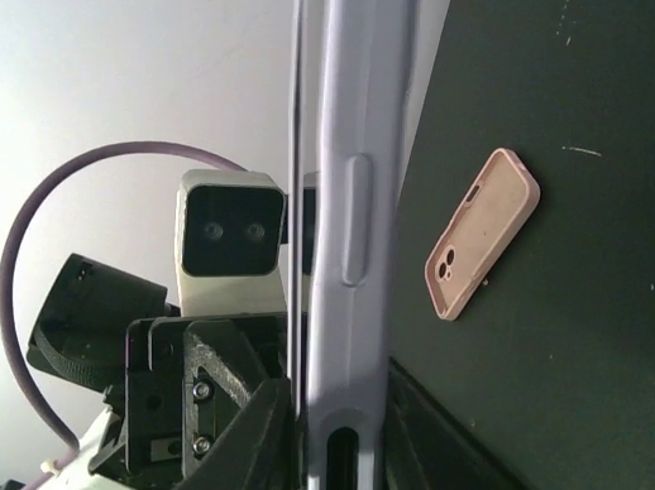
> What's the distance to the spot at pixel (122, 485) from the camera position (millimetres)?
327 mm.
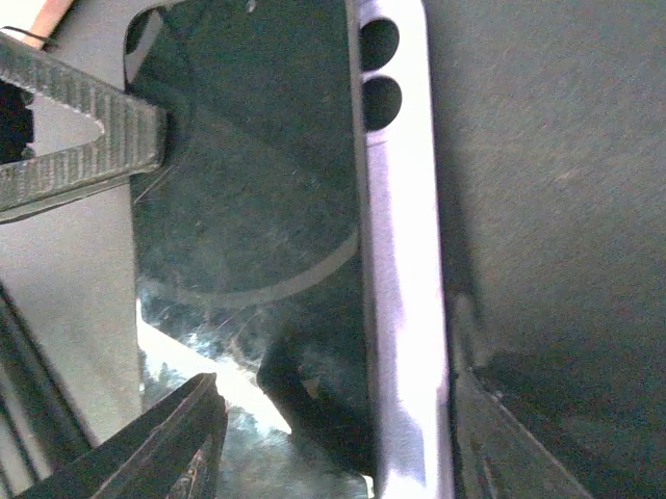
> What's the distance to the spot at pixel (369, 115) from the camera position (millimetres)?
113 mm.
